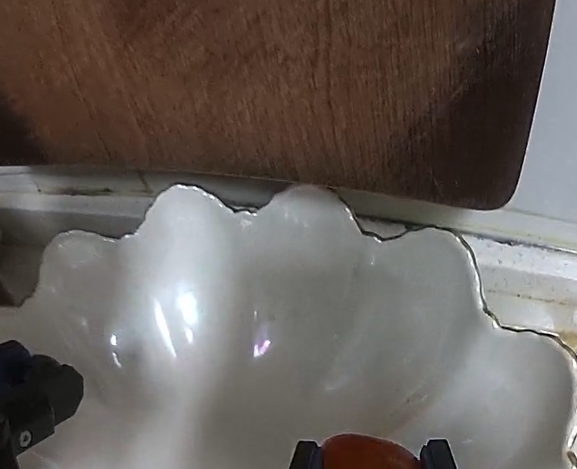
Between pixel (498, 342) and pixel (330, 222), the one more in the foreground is pixel (498, 342).
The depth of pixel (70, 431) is 20.4 centimeters.
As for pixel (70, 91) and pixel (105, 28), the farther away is pixel (70, 91).
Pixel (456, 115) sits 12.3 centimeters from the camera.
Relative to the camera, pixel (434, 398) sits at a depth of 17.4 centimeters.
